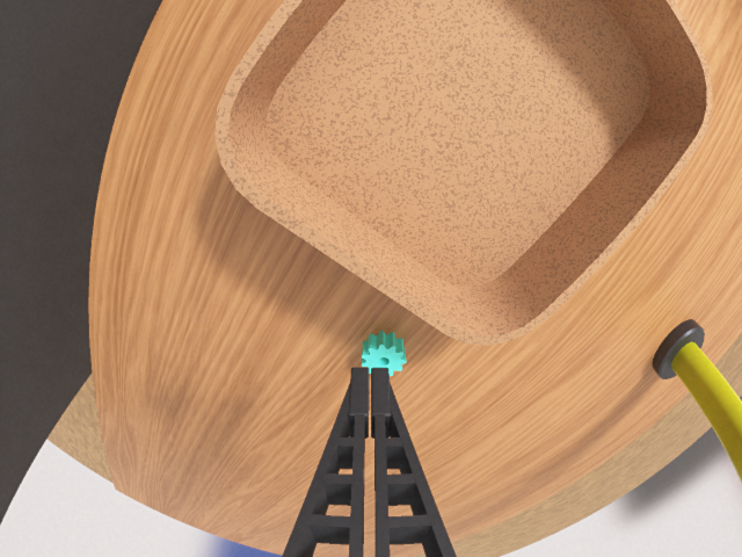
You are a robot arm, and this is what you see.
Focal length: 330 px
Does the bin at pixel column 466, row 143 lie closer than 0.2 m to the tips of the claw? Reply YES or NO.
YES
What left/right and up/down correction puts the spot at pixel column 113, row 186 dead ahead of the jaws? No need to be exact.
0.22 m to the left, then 0.06 m up
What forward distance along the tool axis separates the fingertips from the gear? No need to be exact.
0.12 m
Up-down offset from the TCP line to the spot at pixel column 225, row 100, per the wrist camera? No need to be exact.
0.10 m up
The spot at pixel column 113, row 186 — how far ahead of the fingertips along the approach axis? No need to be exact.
0.14 m
